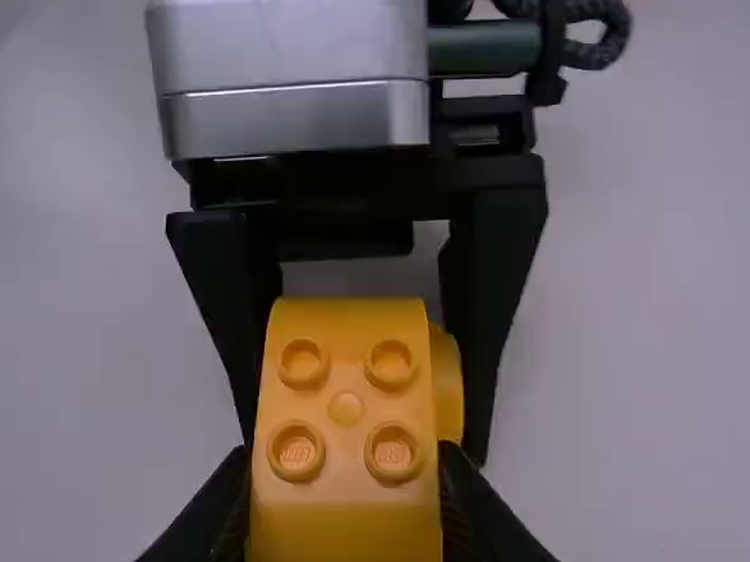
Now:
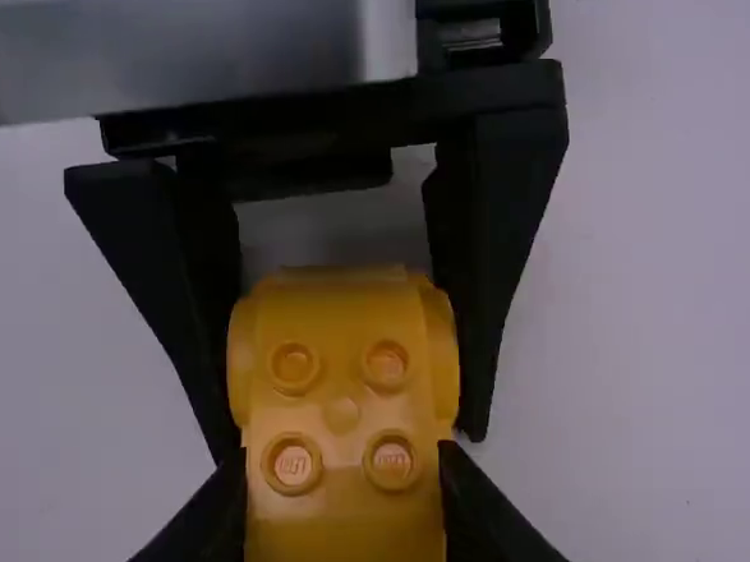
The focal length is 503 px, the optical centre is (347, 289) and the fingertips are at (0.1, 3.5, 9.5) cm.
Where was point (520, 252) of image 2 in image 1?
[511, 297]
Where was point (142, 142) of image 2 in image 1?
[219, 202]
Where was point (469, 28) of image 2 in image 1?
[473, 131]
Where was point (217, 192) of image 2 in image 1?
[271, 246]
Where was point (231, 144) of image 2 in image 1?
[289, 204]
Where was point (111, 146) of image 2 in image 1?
[198, 205]
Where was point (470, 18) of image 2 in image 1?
[474, 124]
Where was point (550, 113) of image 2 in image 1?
[534, 191]
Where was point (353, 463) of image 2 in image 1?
[354, 452]
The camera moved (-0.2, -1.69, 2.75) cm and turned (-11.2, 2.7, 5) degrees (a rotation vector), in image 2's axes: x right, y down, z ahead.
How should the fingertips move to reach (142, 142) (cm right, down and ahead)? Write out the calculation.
Match in image 1: (219, 202)
Lens distortion: small
Corrected for the turn = (219, 202) rotated by (11.2, -2.7, -5) degrees = (174, 108)
Parallax in y = 108 - 142 = -34 px
Pixels from centre = 108 - 289 = -181 px
Depth = (focal length × move down - pixels from centre × move ahead) / parallax = (503 × (-1.69) - (-181) × 2.75) / (-34) = (-850.07 - (-497.75)) / (-34) = -352.32 / (-34) = 10.4 cm
Right of the camera = (x - centre x) × depth / focal length = (142 - 347) × 10.4 / 503 = -4.2 cm
Down from the camera = (y - centre y) × depth / focal length = (142 - 289) × 10.4 / 503 = -3.0 cm
Offset = (right, down, depth) - fingertips = (-4.2, -3.0, 10.4) - (0.1, 3.5, 9.5) = (-4.3, -6.5, 0.9) cm
Between the fingers? no
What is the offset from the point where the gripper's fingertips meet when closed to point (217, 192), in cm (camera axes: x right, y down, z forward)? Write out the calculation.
Match in image 1: (271, 246)
Lens distortion: small
Corrected for the turn = (271, 246) rotated by (11.2, -2.7, -5) degrees = (235, 152)
Parallax in y = 152 - 192 = -40 px
Pixels from centre = 152 - 289 = -137 px
Depth = (focal length × move down - pixels from centre × move ahead) / parallax = (503 × (-1.69) - (-137) × 2.75) / (-40) = (-850.07 - (-376.75)) / (-40) = -473.32 / (-40) = 11.8 cm
Right of the camera = (x - centre x) × depth / focal length = (217 - 347) × 11.8 / 503 = -3.0 cm
Down from the camera = (y - centre y) × depth / focal length = (192 - 289) × 11.8 / 503 = -2.3 cm
Offset = (right, down, depth) - fingertips = (-3.0, -2.3, 11.8) - (0.1, 3.5, 9.5) = (-3.1, -5.8, 2.3) cm
Between the fingers? no
